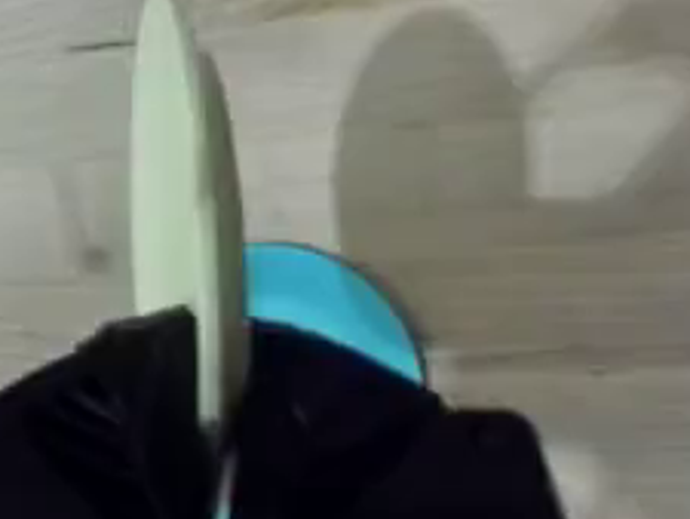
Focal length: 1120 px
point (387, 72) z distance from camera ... 16 inches
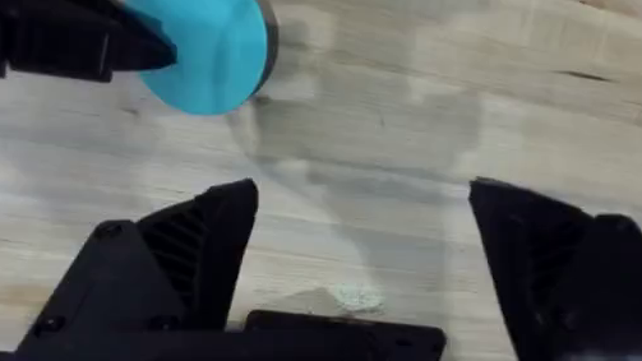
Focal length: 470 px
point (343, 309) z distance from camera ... 18 inches
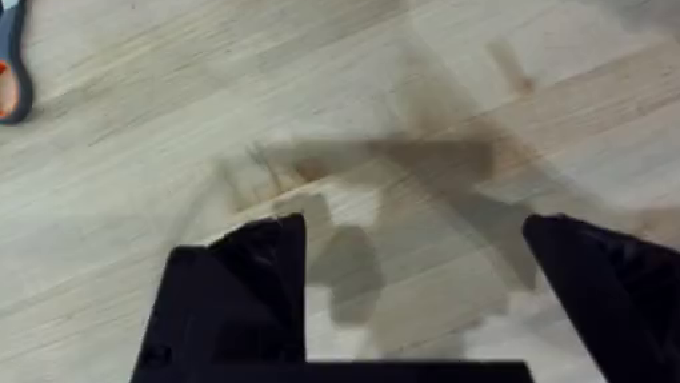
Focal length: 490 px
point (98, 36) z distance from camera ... 14 inches
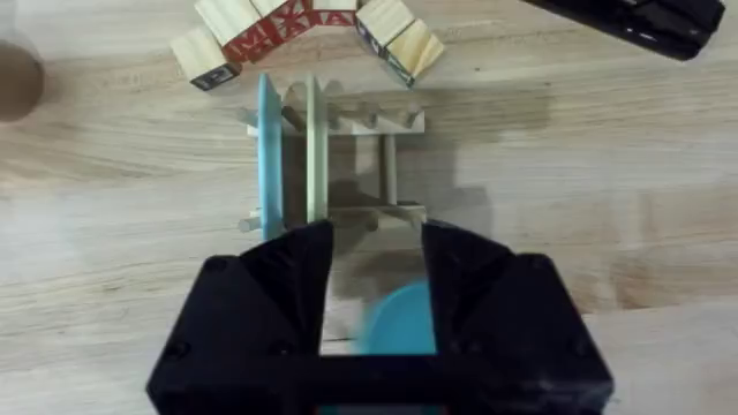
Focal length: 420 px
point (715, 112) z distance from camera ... 12 inches
